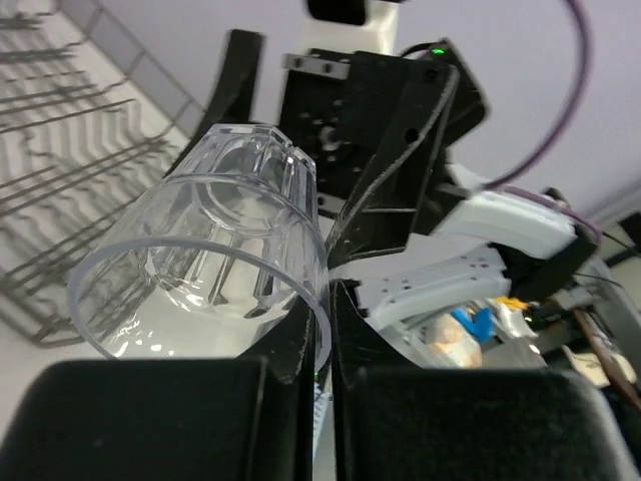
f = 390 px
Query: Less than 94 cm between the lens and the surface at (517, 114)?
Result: yes
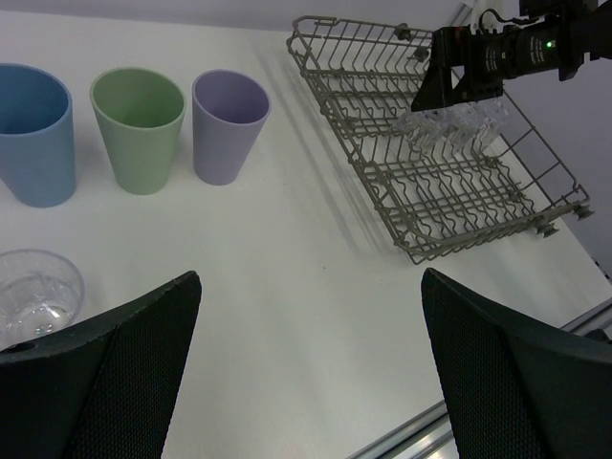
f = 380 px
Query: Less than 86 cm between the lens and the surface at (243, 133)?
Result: yes
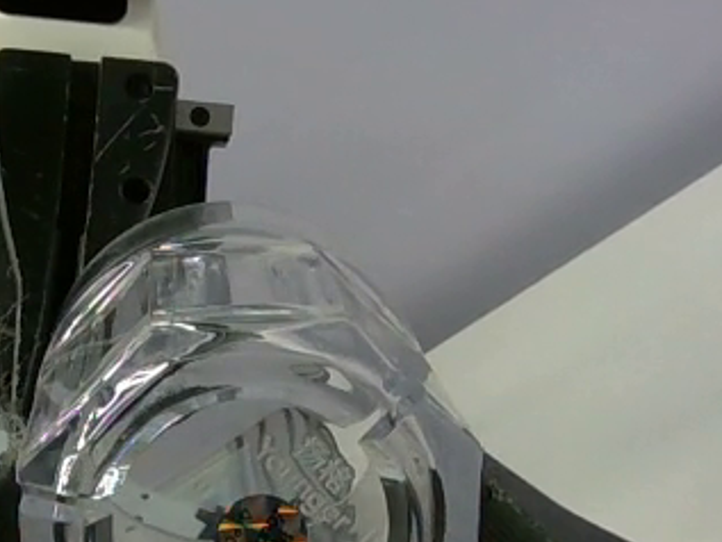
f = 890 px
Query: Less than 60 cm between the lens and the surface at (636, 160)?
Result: no
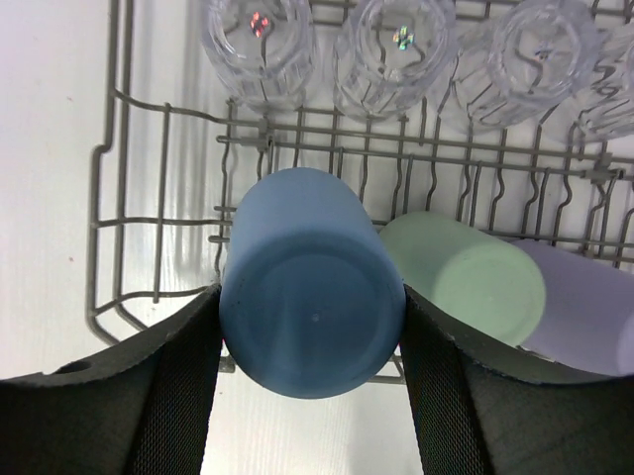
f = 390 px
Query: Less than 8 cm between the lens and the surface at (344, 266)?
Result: no
